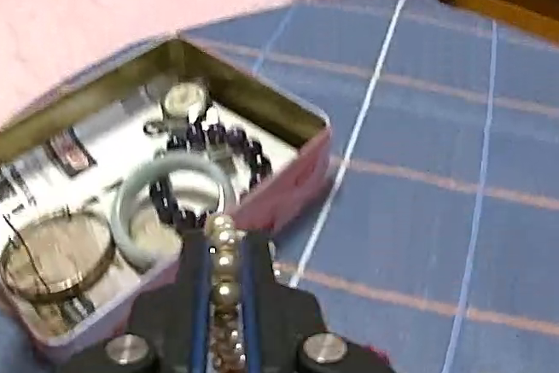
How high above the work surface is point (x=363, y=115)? approximately 0.000 meters
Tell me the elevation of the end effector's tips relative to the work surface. approximately 0.134 meters
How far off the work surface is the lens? approximately 0.247 meters
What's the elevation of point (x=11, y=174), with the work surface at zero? approximately 0.020 meters
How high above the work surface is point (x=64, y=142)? approximately 0.016 meters
